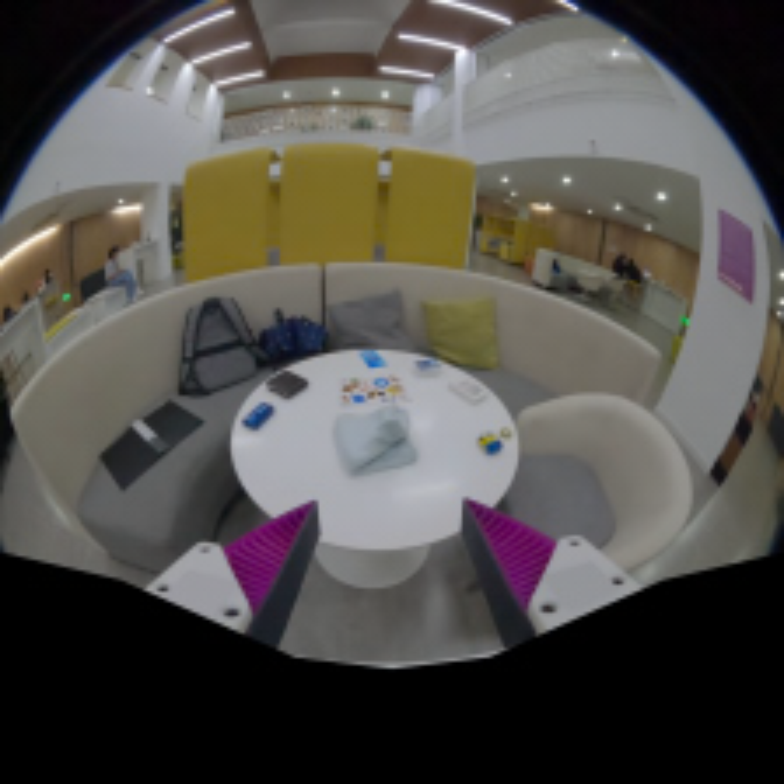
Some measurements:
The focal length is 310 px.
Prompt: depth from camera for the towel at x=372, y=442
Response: The towel at x=372, y=442 sits about 74.8 cm away.

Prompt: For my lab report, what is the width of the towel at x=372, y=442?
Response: 17.9 cm or so.

